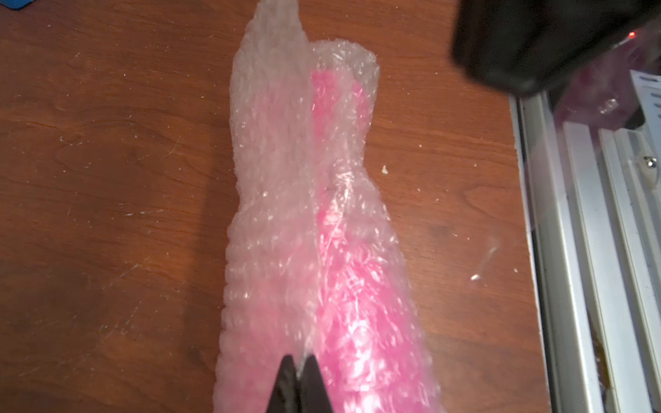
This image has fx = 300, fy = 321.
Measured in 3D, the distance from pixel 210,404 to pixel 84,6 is 29.3 cm.
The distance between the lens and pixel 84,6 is 21.9 cm.
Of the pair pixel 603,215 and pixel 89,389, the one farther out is pixel 603,215.
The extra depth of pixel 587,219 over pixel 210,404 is 8.1 cm.
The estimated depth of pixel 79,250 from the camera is 16.3 cm.
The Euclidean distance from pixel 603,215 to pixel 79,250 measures 35.2 cm.
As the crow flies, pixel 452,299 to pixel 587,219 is 12.3 cm.
